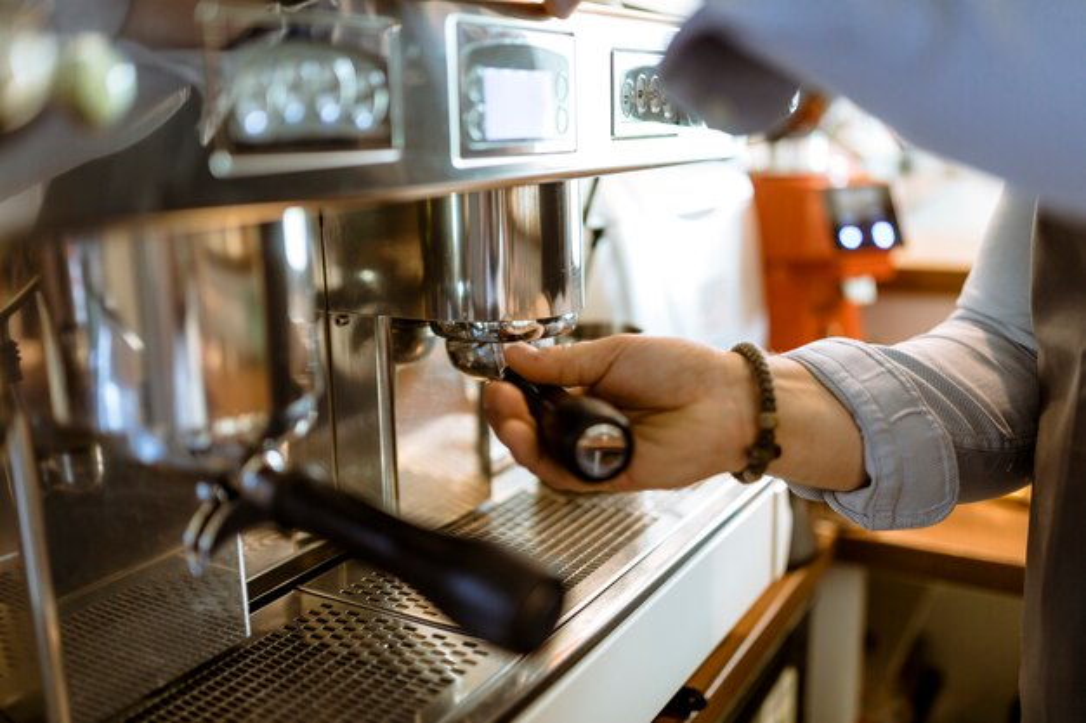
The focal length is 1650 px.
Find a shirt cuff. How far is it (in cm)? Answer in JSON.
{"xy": [887, 439], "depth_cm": 89.0}
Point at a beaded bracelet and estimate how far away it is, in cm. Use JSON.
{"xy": [765, 416], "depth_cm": 86.4}
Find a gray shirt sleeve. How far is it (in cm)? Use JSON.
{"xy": [942, 396], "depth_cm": 91.7}
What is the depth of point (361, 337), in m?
0.94
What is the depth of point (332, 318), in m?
0.94
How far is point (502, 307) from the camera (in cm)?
85.0
